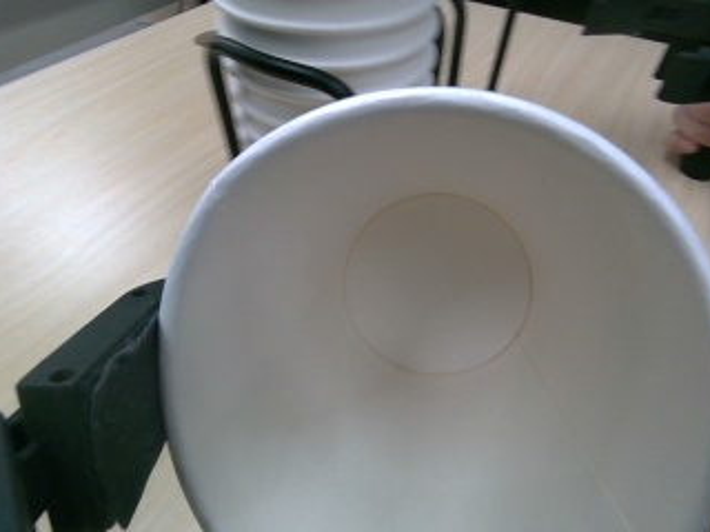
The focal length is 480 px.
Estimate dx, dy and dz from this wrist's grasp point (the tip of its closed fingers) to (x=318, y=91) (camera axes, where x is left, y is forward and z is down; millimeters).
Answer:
(23, 58, -70)

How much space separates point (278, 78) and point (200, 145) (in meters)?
0.220

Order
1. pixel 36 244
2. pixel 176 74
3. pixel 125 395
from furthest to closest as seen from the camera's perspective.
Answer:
pixel 176 74 → pixel 36 244 → pixel 125 395

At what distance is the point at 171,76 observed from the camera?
43.3 centimetres

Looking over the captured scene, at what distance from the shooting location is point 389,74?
175 mm

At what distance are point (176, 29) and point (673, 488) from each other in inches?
22.55

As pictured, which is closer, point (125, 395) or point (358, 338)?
point (125, 395)

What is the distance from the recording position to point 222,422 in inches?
3.08

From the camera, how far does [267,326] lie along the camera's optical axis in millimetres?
85

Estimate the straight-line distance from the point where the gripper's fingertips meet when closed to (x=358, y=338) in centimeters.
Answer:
1.8

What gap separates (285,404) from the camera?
0.287 ft

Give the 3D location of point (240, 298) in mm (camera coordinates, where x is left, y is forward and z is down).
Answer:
(19, 79, 5)

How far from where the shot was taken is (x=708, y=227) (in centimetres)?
30.6

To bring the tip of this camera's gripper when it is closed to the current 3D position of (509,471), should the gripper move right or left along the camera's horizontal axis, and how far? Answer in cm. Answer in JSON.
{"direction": "right", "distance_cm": 1.7}

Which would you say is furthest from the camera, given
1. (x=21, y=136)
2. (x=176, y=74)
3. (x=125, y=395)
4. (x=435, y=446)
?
(x=176, y=74)

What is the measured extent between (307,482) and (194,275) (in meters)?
0.042

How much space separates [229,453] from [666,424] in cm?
6.5

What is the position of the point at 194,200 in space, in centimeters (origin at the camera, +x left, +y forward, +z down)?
(10.4, 31.2, -4.2)

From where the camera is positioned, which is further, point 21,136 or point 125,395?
point 21,136

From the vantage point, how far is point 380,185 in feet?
0.268

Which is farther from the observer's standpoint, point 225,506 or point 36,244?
point 36,244

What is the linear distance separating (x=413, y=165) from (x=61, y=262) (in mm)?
259

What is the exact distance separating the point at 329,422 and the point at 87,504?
0.042 m

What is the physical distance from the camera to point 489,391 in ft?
0.308

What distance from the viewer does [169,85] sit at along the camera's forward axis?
422mm

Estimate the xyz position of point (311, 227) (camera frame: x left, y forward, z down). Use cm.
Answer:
(0.7, 8.3, -0.7)

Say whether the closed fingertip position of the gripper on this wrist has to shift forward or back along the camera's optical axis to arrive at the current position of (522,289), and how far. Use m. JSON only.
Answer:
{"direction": "back", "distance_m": 0.020}
